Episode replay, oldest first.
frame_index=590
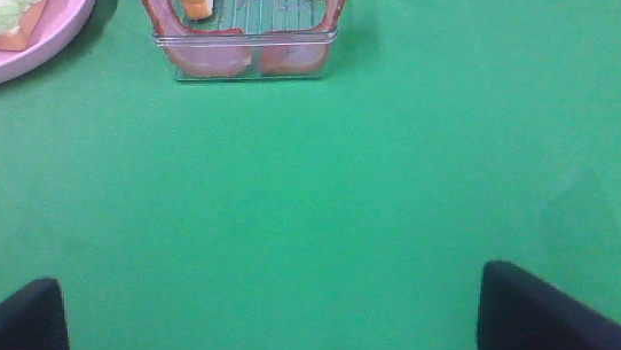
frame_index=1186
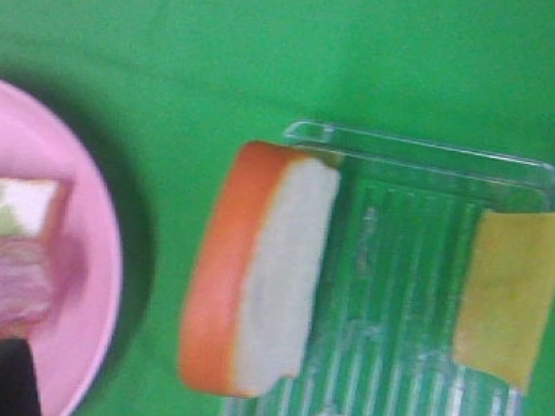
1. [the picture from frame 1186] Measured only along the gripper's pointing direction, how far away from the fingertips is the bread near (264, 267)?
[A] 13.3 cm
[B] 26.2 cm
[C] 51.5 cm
A
